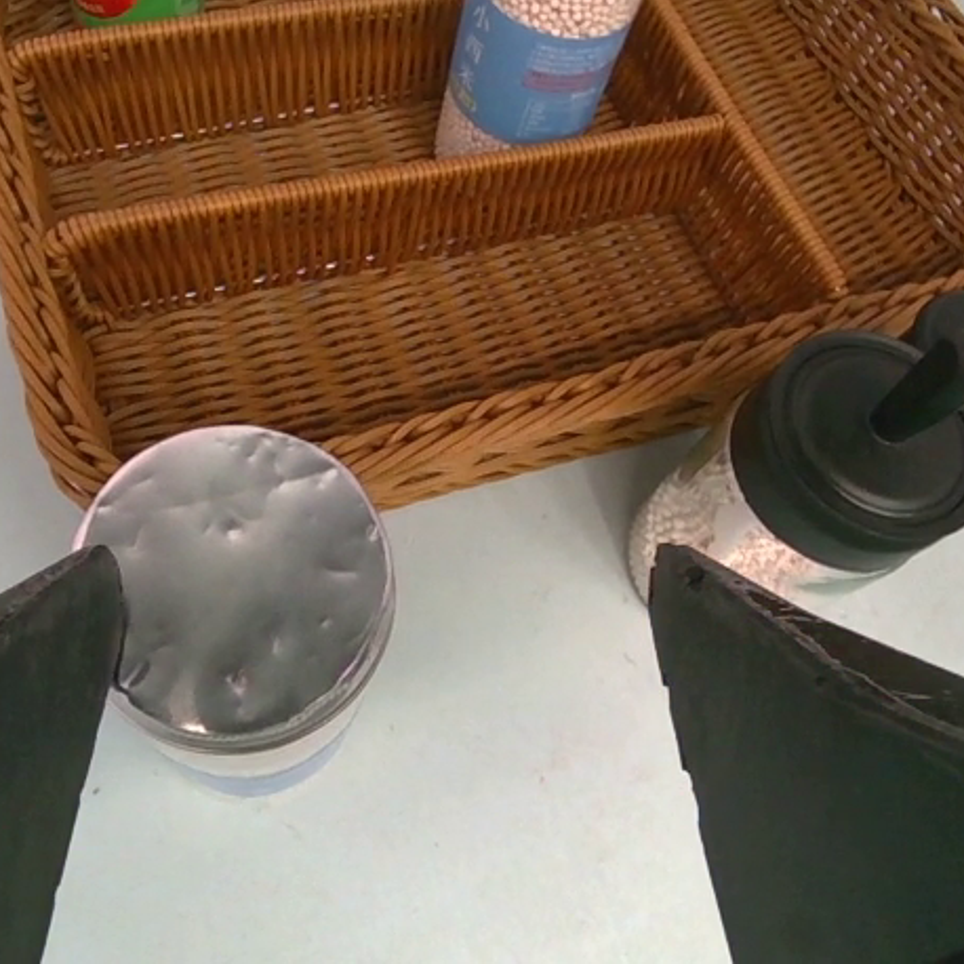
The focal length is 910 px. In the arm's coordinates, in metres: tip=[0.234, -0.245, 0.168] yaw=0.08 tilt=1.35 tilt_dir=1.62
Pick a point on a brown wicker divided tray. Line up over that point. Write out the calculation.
Brown wicker divided tray: pixel (550, 407)
Spot straight below the gripper: (377, 590)
Error right in the image ≈ 0.062 m
Error up in the image ≈ 0.088 m
Image right, in the arm's axes = (cos(yaw), sin(yaw)) = (cos(0.08), sin(0.08)) = (0.997, 0.080)
Image up, in the arm's axes = (-sin(yaw), cos(yaw)) = (-0.080, 0.997)
Move = error right * image right + error up * image up = 0.062 * (0.997, 0.080) + 0.088 * (-0.080, 0.997) = (0.055, 0.093) m
Goal = tip + move = (0.234, -0.245) + (0.055, 0.093) = (0.289, -0.152) m
Distance to move = sqrt(0.055^2 + 0.093^2) = 0.108 m
Lined up already (within 0.02 m)? 0.108 >= 0.02, so no
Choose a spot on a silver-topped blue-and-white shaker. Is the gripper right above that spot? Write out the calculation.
Silver-topped blue-and-white shaker: pixel (234, 607)
Spot straight below the gripper: (377, 590)
Error right in the image ≈ -0.024 m
Error up in the image ≈ -0.004 m
Image right, in the arm's axes = (cos(yaw), sin(yaw)) = (cos(0.08), sin(0.08)) = (0.997, 0.080)
Image up, in the arm's axes = (-sin(yaw), cos(yaw)) = (-0.080, 0.997)
Move = error right * image right + error up * image up = -0.024 * (0.997, 0.080) + (-0.004) * (-0.080, 0.997) = (-0.024, -0.006) m
Goal = tip + move = (0.234, -0.245) + (-0.024, -0.006) = (0.210, -0.251) m
Distance to move = sqrt((-0.024)^2 + (-0.006)^2) = 0.025 m
Lined up (within 0.02 m)? 0.025 >= 0.02, so no
